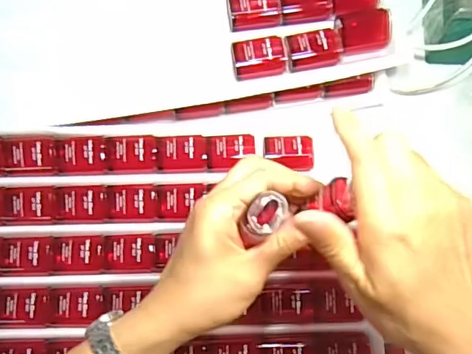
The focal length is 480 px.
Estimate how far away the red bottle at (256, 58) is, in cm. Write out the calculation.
Endpoints: (232, 62), (286, 54)
True span: about 4.4 cm
Span in pixels = sqrt((286 - 232)^2 + (62 - 54)^2) = 55 px
Distance = focal length * true span / span in pixels = 480 * 4.4 / 55 = 38.4 cm
